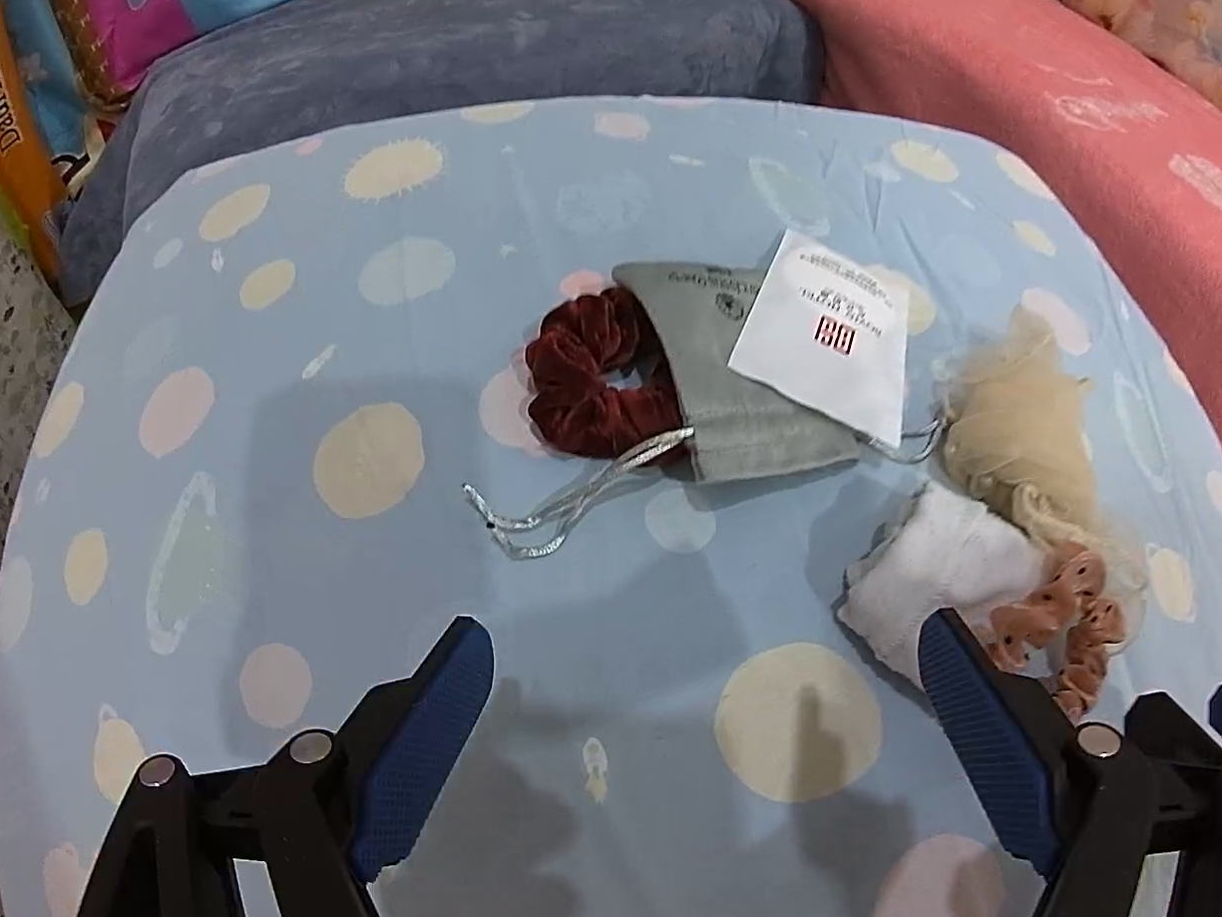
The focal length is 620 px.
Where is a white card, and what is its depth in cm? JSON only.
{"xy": [824, 337], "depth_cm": 23.6}
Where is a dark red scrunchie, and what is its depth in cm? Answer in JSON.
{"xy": [602, 332], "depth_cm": 21.1}
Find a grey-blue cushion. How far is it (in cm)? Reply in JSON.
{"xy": [575, 17], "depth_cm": 47.1}
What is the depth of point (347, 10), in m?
0.467
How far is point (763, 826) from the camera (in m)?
0.159
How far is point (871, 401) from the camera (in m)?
0.224
